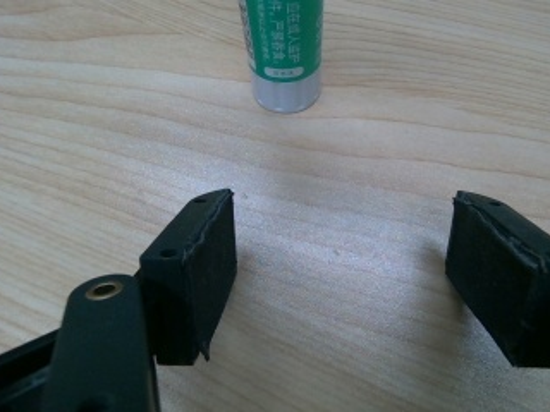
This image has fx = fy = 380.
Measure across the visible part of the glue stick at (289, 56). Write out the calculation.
Real size ~ 2.3 cm
Edges: (248, 56), (320, 56)
Size in pixels = 320 - 248 = 72 px
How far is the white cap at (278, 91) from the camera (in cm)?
13.0
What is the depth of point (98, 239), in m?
0.11
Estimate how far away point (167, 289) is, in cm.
6.4
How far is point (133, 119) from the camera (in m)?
0.13
